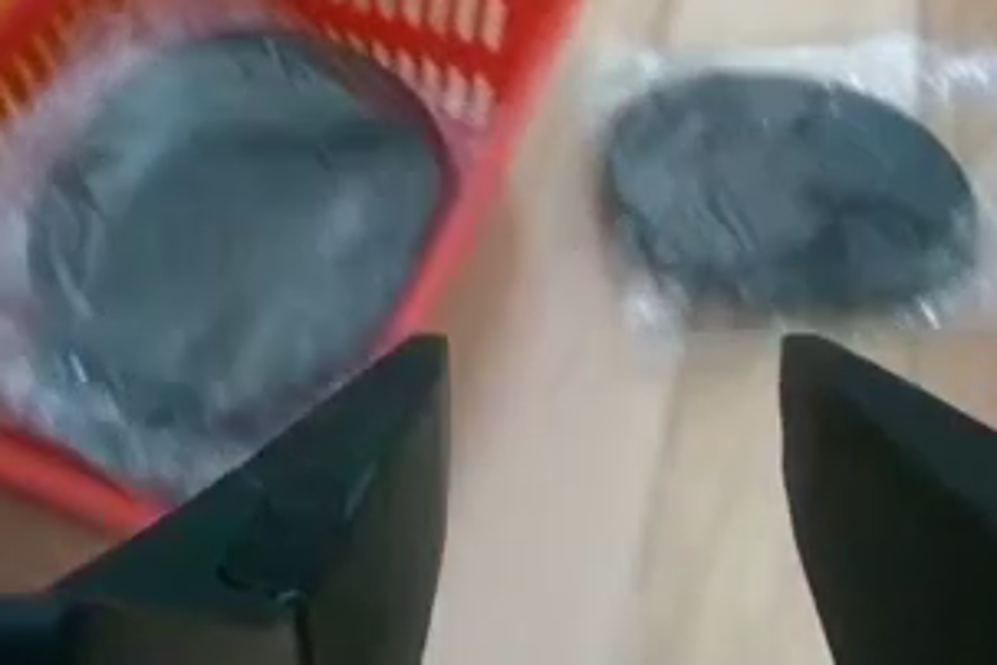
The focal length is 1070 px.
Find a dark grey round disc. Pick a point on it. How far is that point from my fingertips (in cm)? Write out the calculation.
Where the fingertips would meet: at (632, 380), depth ≈ 11.0 cm
Dark grey round disc: at (784, 199), depth ≈ 27.2 cm
Forward = object depth - fingertip depth = 27.2 - 11.0 = 16.2 cm
Right of the fingertips ≈ 5.4 cm
Down from the fingertips ≈ -1.8 cm
Distance = √(forward² + right² + down²) = √(16.2² + 5.4² + (-1.8)²) = 17.2 cm
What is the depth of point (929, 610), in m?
0.075
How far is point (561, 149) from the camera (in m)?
0.290
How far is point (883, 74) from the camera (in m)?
0.318
